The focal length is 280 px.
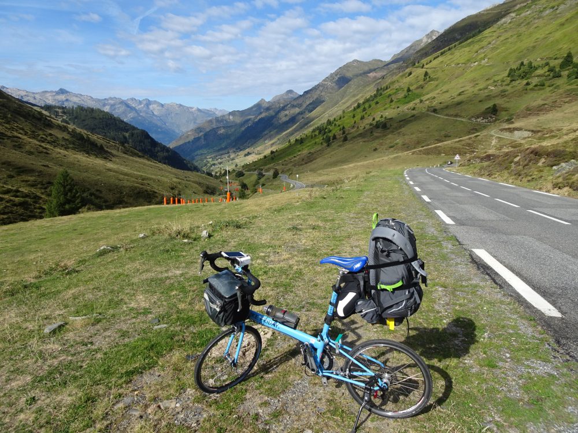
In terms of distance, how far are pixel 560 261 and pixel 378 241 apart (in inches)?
288

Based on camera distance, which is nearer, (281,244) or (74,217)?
(281,244)

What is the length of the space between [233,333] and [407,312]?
261 centimetres

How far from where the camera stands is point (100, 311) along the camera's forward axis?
21.8ft

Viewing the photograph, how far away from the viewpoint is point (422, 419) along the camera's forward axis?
360 cm

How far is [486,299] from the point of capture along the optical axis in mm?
6152

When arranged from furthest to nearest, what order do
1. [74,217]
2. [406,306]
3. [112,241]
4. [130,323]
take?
1. [74,217]
2. [112,241]
3. [130,323]
4. [406,306]

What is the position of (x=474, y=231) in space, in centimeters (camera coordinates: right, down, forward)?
(739, 59, 1107)

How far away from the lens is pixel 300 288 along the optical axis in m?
7.23

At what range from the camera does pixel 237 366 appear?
4449 millimetres

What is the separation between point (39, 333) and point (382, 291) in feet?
22.7

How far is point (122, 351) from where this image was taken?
16.3 ft

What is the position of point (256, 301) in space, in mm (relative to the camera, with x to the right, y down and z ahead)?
(-503, 1313, 4285)

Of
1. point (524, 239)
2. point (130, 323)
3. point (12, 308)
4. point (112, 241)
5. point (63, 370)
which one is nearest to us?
point (63, 370)

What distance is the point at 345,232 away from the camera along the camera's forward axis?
11914 millimetres

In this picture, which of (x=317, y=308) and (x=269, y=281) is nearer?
(x=317, y=308)

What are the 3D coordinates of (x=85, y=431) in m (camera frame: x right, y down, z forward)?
(-2.58, 2.74, 3.54)

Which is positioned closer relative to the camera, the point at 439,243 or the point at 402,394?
the point at 402,394

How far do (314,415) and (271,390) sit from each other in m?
0.73

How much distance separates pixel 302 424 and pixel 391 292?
2032mm

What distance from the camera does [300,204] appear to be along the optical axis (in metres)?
21.3

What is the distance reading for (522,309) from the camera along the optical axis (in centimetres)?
561

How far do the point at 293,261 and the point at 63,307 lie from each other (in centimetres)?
630
